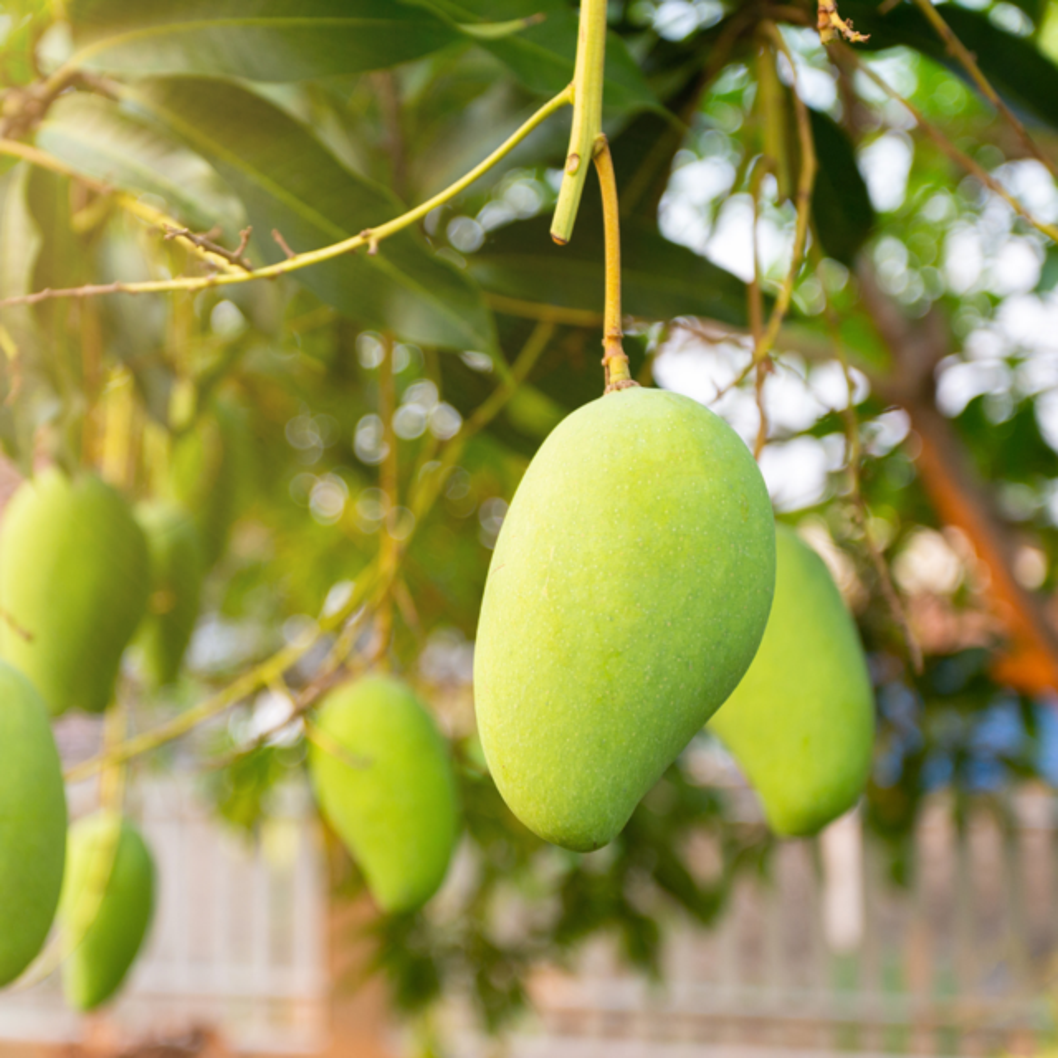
Which lies at a shorter distance from the camera: the thin twig at pixel (858, 488) or the green mango at pixel (617, 607)?
[A] the green mango
[B] the thin twig
-> [A] the green mango
In the actual world, the green mango at pixel (617, 607) is how far from the mango stem at pixel (614, 275)?
[A] 257 mm
[B] 84 mm
[C] 147 mm
-> [B] 84 mm
How far would I have to move to get from the green leaf at pixel (321, 214) to the thin twig at pixel (858, 488) in a straight line?
[A] 412 mm
[B] 231 mm
[C] 130 mm
-> [B] 231 mm
dist the spot at (106, 42) to the spot at (600, 519)?
[A] 174 mm
[B] 708 mm
[C] 1430 mm
[D] 351 mm
-> [D] 351 mm
For the green leaf at pixel (321, 214) and the spot at (676, 468), whose distance to the camera is larger?
[A] the spot at (676, 468)
[B] the green leaf at pixel (321, 214)
-> [B] the green leaf at pixel (321, 214)
How far does the mango stem at pixel (614, 275) lie from the point of view of this shot?
[A] 789 mm
[B] 221 mm
[C] 117 mm
[D] 417 mm
-> [D] 417 mm
Figure out the depth difference between the spot at (106, 42) and the closer spot at (600, 519)
[A] 90 mm
[B] 144 mm
[C] 231 mm
[D] 56 mm
-> [C] 231 mm
need distance the spot at (676, 468) to the spot at (45, 761)
[A] 419 mm
[B] 234 mm
-> [B] 234 mm
